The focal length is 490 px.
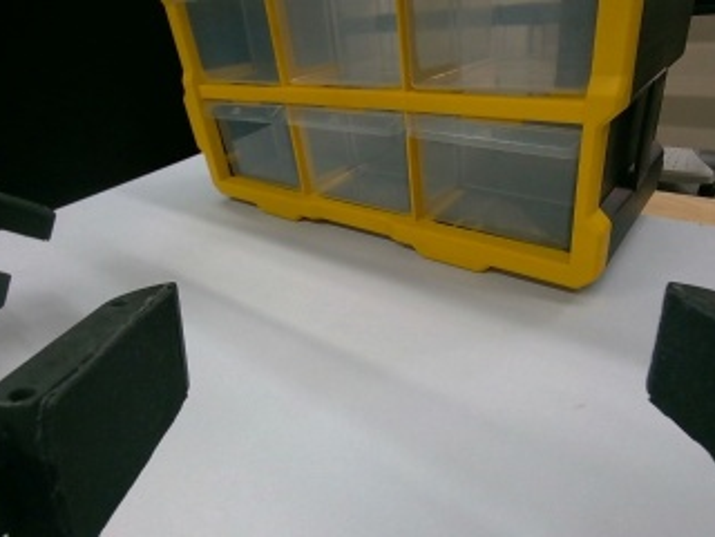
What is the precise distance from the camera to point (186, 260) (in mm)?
418

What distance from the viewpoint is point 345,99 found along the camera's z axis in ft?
1.149

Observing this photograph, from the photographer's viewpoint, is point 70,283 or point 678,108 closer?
point 70,283

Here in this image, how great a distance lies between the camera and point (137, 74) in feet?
3.753

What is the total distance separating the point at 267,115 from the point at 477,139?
0.200 meters

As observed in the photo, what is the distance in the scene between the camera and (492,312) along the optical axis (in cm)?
30.1

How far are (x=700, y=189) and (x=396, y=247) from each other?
4.880ft

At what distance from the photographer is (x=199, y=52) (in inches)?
17.72

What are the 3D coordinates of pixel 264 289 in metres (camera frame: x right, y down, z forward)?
(-0.068, 0.016, 0.360)

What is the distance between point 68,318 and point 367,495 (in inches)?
10.76

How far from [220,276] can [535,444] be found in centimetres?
26.5

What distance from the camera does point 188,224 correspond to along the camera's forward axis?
48.4 centimetres

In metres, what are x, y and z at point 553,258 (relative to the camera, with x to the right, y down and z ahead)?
(0.121, -0.006, 0.296)

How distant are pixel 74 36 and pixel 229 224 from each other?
2.804ft

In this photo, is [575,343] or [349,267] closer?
[575,343]

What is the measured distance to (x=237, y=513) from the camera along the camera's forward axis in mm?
208

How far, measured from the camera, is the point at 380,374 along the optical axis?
0.878 ft

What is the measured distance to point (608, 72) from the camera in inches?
9.19

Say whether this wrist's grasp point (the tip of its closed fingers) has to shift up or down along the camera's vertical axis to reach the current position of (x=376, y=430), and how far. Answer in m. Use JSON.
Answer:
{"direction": "down", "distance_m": 0.072}

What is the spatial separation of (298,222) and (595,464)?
32.1 cm

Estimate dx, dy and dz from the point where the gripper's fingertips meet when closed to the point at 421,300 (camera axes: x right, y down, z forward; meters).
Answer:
(0.030, 0.015, 0.209)

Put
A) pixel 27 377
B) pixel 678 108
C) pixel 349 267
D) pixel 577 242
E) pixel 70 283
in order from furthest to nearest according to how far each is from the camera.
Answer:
pixel 678 108
pixel 70 283
pixel 349 267
pixel 577 242
pixel 27 377

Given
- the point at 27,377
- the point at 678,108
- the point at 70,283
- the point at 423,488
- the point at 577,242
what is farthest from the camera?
the point at 678,108

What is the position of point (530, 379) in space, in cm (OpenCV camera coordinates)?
(9.0, 5.7, 24.9)

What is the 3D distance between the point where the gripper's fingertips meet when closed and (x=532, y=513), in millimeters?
131

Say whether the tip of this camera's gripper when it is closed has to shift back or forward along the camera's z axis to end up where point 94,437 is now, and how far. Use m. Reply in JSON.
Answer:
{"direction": "back", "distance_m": 0.046}

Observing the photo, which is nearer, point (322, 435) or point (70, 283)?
point (322, 435)
